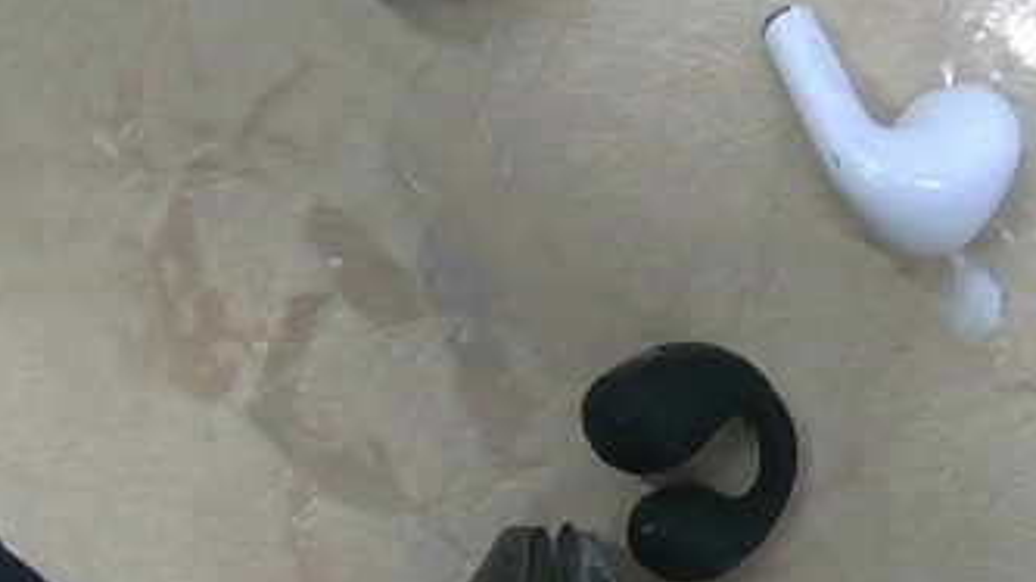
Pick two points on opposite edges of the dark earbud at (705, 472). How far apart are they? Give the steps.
Real span: about 2.7 cm
Edges: (657, 347), (740, 561)
Span in pixels = sqrt((740 - 657)^2 + (561 - 347)^2) = 230 px
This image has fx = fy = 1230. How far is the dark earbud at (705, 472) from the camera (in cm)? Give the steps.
Depth = focal length * real span / span in pixels = 1230 * 2.7 / 230 = 14.4 cm
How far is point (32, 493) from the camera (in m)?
0.174
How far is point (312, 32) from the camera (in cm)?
15.2
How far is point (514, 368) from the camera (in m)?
0.151
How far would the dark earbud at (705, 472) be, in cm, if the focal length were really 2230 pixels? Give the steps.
Depth = focal length * real span / span in pixels = 2230 * 2.7 / 230 = 26.2 cm
